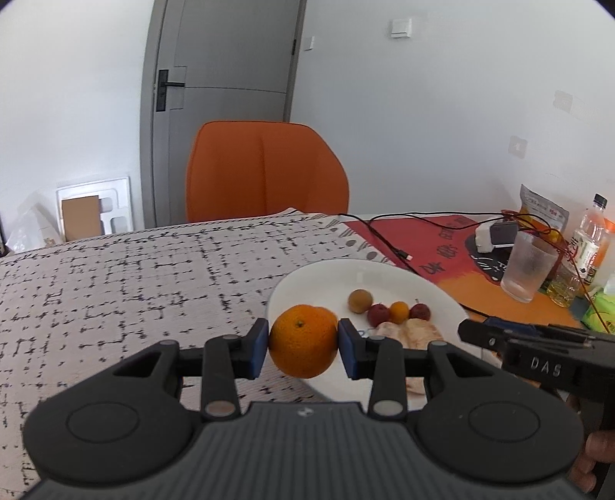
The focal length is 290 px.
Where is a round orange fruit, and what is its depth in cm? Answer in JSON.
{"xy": [304, 334], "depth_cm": 13.1}
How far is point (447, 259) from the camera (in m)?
0.48
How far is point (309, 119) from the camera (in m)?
1.45
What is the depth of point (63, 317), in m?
0.22
